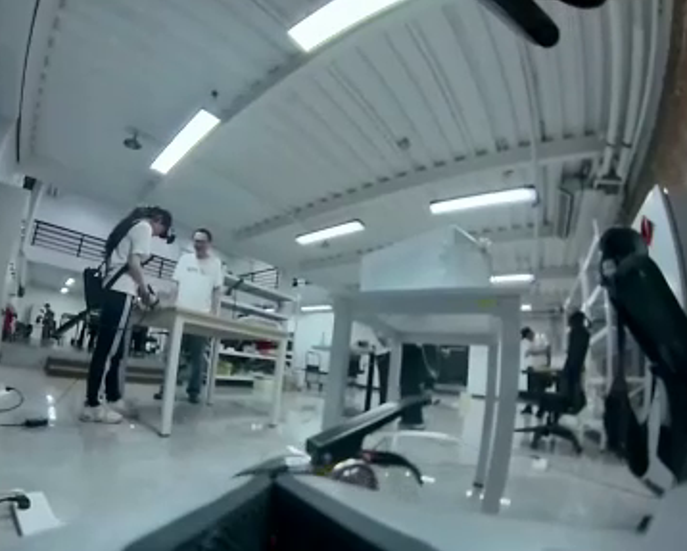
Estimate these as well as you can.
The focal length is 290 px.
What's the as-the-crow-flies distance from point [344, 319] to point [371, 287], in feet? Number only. 1.0
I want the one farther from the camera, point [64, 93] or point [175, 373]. point [64, 93]
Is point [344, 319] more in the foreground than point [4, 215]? Yes
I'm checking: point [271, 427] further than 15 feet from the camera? No
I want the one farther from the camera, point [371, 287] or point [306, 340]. point [306, 340]
